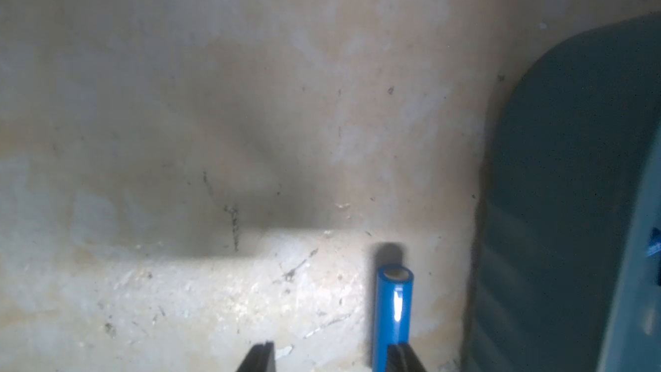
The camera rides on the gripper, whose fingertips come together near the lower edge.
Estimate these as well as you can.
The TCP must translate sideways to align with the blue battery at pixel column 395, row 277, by 0.020 m to the right.
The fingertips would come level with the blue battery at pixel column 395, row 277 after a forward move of 0.032 m.
